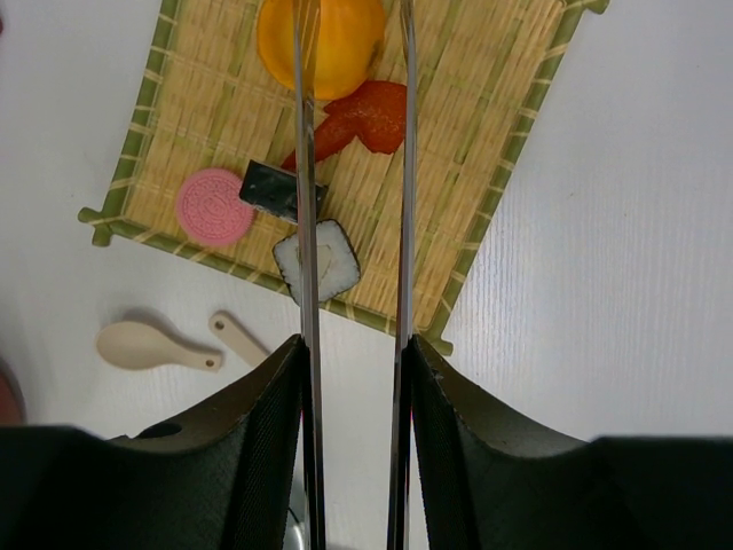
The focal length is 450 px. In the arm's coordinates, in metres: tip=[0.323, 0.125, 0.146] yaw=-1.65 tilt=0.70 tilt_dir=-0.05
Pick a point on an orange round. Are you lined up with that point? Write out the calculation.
Orange round: pixel (352, 23)
Spot straight below the gripper: (363, 276)
Error right in the picture ≈ -0.005 m
Error up in the picture ≈ 0.131 m
Picture right, in the arm's axes = (cos(yaw), sin(yaw)) = (cos(-1.65), sin(-1.65)) = (-0.079, -0.997)
Picture up, in the arm's axes = (-sin(yaw), cos(yaw)) = (0.997, -0.079)
Move = error right × picture right + error up × picture up = -0.005 × (-0.079, -0.997) + 0.131 × (0.997, -0.079) = (0.131, -0.005) m
Goal = tip + move = (0.323, 0.125) + (0.131, -0.005) = (0.454, 0.120) m
Length of the move = √(0.131² + (-0.005)²) = 0.131 m
Lined up (within 0.02 m)? 0.131 ≥ 0.02, so no
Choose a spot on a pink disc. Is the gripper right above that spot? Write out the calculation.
Pink disc: pixel (212, 214)
Spot straight below the gripper: (363, 276)
Error right in the picture ≈ -0.087 m
Error up in the picture ≈ 0.036 m
Picture right, in the arm's axes = (cos(yaw), sin(yaw)) = (cos(-1.65), sin(-1.65)) = (-0.079, -0.997)
Picture up, in the arm's axes = (-sin(yaw), cos(yaw)) = (0.997, -0.079)
Move = error right × picture right + error up × picture up = -0.087 × (-0.079, -0.997) + 0.036 × (0.997, -0.079) = (0.043, 0.084) m
Goal = tip + move = (0.323, 0.125) + (0.043, 0.084) = (0.366, 0.209) m
Length of the move = √(0.043² + 0.084²) = 0.094 m
Lined up (within 0.02 m)? 0.094 ≥ 0.02, so no
